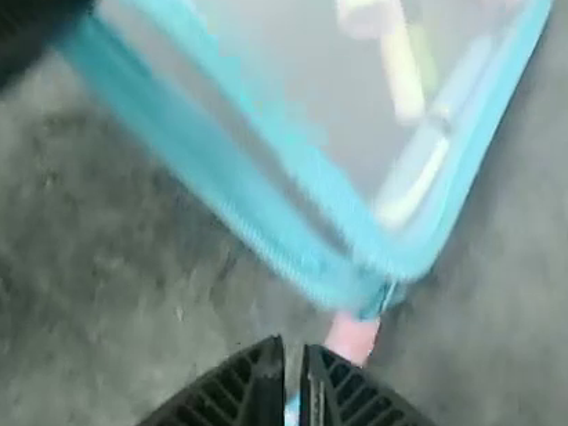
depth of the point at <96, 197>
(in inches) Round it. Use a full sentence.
Seen from the camera, the point at <96, 197> lies at a depth of 9 inches.

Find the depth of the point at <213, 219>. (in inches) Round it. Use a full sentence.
The distance between the lens and the point at <213, 219> is 10 inches.

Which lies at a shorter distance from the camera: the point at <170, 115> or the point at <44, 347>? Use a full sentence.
Looking at the point at <170, 115> and the point at <44, 347>, the camera sits closer to the point at <170, 115>.

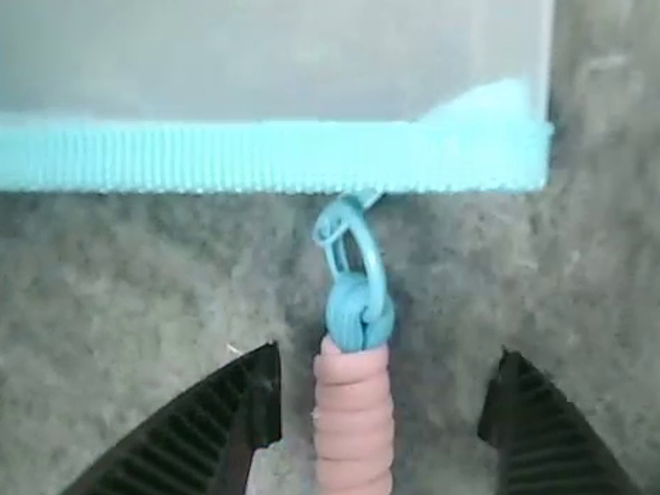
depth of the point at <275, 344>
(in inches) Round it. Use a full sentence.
Seen from the camera, the point at <275, 344> lies at a depth of 5 inches.

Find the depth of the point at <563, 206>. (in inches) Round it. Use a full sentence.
The distance between the lens and the point at <563, 206> is 5 inches.

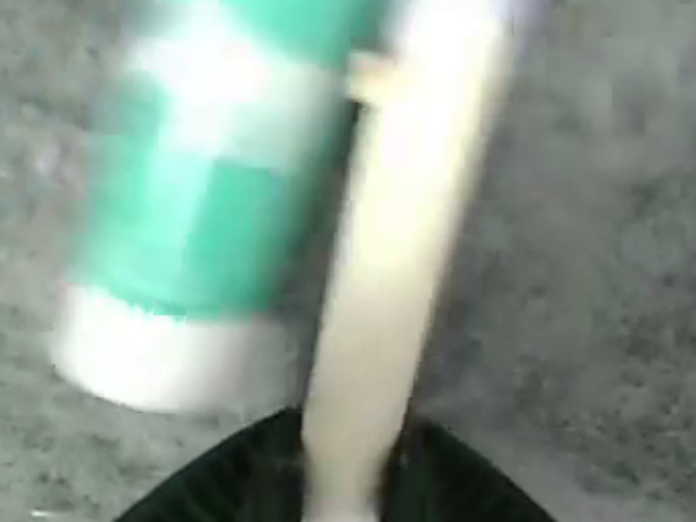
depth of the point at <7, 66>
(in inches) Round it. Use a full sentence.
Seen from the camera, the point at <7, 66> lies at a depth of 5 inches.

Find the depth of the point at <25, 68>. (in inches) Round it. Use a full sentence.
The distance between the lens and the point at <25, 68> is 5 inches.

